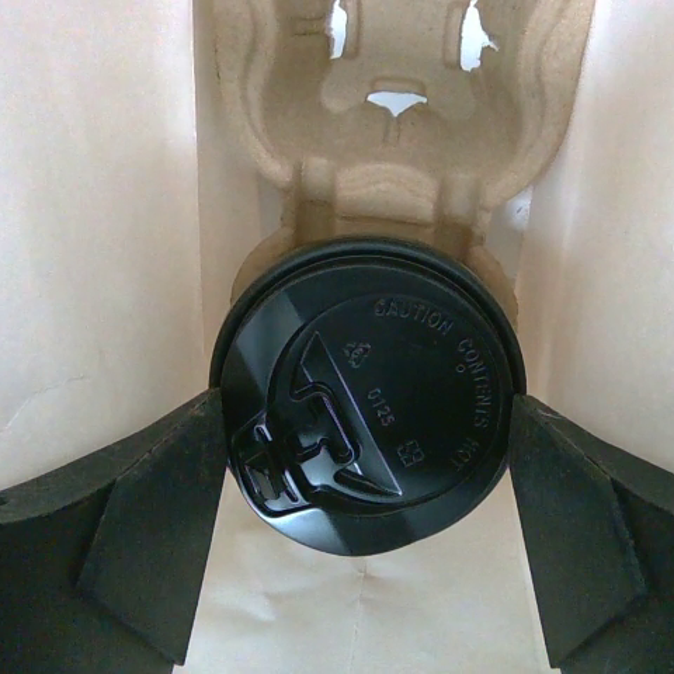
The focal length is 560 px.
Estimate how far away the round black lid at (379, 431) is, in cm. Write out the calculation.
Actual size ≈ 8.3 cm
Opposite edges: (335, 240), (406, 544)
Size in pixels = sqrt((406 - 335)^2 + (544 - 240)^2) = 312 px
Distance = focal length * actual size / size in pixels = 560 * 8.3 / 312 = 14.9 cm
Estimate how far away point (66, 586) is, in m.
0.07
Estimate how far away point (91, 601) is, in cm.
7.5
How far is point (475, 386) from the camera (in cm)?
14.0
